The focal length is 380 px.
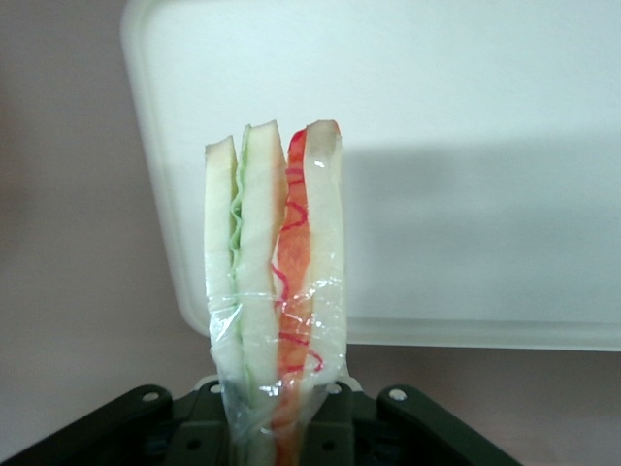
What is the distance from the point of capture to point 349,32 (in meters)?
0.239

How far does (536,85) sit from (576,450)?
31.2cm

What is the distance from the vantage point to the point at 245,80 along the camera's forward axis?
258 millimetres

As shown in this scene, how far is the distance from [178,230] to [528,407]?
0.332 meters

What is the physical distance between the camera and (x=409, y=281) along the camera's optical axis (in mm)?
295

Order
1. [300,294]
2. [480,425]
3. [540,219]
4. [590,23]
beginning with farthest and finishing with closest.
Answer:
[480,425]
[540,219]
[590,23]
[300,294]

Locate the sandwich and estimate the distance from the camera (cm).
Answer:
(277,282), 10.6 cm

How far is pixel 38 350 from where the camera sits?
1.242ft

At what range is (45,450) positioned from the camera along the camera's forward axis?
0.296ft

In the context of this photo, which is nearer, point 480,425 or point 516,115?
point 516,115

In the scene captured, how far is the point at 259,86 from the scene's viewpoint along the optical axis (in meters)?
0.258

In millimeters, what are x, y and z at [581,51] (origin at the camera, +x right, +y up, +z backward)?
(162, 112, -226)

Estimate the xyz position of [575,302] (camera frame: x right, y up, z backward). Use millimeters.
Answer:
(199, -49, -283)

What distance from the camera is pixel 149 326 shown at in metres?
0.348

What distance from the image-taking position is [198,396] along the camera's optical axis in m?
0.113

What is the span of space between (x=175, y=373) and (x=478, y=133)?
1.104 ft

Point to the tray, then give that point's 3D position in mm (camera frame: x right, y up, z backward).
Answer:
(485, 194), at (121, 31, -264)

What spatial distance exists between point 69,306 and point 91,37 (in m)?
0.236

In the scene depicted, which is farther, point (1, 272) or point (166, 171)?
point (1, 272)
